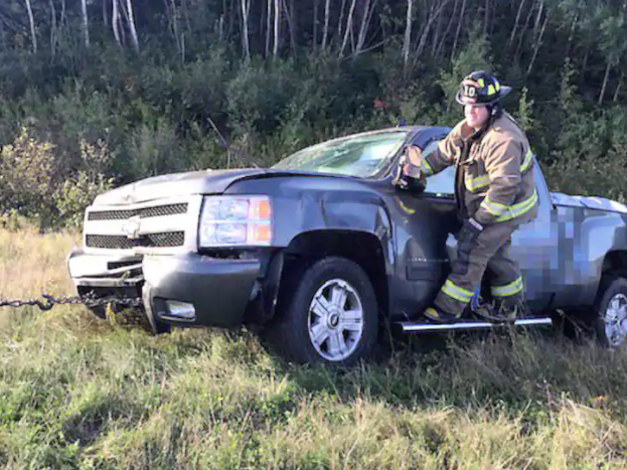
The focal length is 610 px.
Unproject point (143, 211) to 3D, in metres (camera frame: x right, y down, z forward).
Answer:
(-1.01, -0.14, 3.65)

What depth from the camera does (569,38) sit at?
2094 cm

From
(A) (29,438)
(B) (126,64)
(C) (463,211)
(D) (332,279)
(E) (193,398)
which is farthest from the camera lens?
(B) (126,64)

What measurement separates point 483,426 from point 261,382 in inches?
45.2

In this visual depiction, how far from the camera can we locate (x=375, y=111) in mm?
17312

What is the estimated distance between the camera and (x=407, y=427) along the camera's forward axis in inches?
115

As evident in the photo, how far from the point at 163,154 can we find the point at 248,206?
35.0ft

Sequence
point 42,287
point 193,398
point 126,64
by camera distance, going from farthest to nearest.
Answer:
1. point 126,64
2. point 42,287
3. point 193,398

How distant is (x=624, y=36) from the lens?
18.9 m

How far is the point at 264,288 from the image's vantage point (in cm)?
334

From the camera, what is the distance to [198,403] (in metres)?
2.97

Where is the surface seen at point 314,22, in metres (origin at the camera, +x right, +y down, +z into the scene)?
(0.04, -7.45, 21.49)

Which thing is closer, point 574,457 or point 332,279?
point 574,457

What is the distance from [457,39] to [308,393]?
20.0 metres

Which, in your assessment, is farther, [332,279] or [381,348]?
[381,348]

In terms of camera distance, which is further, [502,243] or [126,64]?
[126,64]

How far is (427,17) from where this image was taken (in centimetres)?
2128

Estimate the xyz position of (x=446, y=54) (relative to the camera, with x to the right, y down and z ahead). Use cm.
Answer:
(455, -617, 2088)

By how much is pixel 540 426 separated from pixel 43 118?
14.3 metres

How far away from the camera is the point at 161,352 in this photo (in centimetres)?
383

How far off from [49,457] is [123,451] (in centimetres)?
29

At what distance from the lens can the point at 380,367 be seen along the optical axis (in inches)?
147

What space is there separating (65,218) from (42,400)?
745 cm
